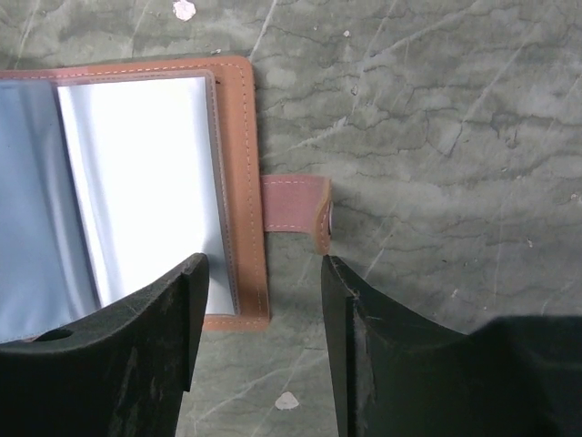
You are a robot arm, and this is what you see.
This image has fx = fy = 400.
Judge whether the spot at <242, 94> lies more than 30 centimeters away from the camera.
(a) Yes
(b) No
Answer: (b)
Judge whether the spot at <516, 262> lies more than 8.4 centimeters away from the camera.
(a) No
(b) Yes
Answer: (b)
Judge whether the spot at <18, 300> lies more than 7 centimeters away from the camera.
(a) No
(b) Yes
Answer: (b)
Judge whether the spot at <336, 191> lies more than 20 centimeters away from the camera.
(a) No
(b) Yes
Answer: (a)
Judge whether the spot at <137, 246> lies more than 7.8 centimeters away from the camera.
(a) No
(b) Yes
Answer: (b)
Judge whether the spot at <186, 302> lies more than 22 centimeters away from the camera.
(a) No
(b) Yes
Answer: (a)
